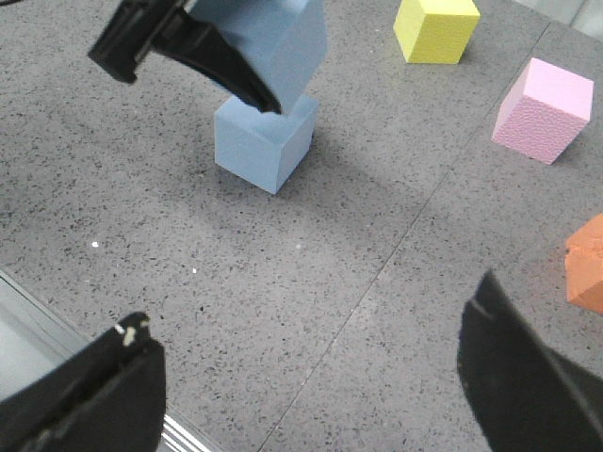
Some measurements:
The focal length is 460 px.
In this picture, how far from the camera is the held block at pixel (x=273, y=38)?
about 26.3cm

What is the Euclidean distance between the held block at pixel (x=273, y=38) and the standing block at pixel (x=264, y=141)?
about 9.0cm

Of the two, point (x=81, y=433) and the standing block at pixel (x=264, y=141), which one is farther back?
the standing block at pixel (x=264, y=141)

Say whether point (x=192, y=93) is located less than 70cm from the camera that shot this. (Y/N)
Y

Camera distance of point (x=334, y=102)?
about 45.7cm

How far is point (x=30, y=391) from where the picture was taken?
about 8.0cm

I want to know how far point (x=212, y=425) is from the camera.
about 28.1cm

